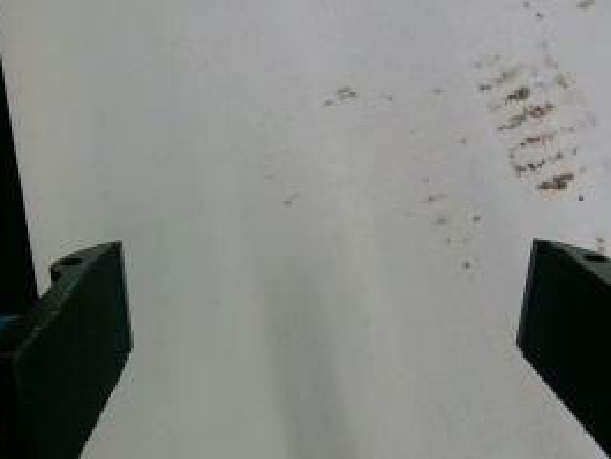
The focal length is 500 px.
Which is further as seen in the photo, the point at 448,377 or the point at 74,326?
the point at 448,377

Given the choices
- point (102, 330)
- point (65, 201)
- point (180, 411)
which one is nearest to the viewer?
point (102, 330)

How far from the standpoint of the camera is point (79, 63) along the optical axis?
251 mm

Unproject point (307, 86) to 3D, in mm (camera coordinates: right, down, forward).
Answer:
(1, -70, 246)

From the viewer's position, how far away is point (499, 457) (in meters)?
0.203

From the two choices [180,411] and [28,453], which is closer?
[28,453]

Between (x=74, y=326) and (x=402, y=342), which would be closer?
(x=74, y=326)

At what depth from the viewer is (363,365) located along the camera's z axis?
8.36 inches

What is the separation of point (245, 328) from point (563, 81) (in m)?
0.187

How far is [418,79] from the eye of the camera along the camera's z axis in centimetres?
24.6

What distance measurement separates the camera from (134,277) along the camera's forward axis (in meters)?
0.223

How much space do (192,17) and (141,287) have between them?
141 mm

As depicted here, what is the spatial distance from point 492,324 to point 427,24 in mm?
147

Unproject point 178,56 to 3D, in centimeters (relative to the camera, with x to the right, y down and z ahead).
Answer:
(-6.4, -8.8, 25.1)

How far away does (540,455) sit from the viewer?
203 mm

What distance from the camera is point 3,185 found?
358 millimetres

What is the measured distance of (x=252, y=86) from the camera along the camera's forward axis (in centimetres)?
24.6

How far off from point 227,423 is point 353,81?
16.7cm

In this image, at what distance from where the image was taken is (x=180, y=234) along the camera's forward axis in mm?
228

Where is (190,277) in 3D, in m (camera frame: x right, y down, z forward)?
(-0.052, 0.022, 0.223)

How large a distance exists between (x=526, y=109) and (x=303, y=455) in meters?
0.185

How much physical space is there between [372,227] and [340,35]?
0.326 ft

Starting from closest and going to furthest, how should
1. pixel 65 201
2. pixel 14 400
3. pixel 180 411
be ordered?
pixel 14 400, pixel 180 411, pixel 65 201
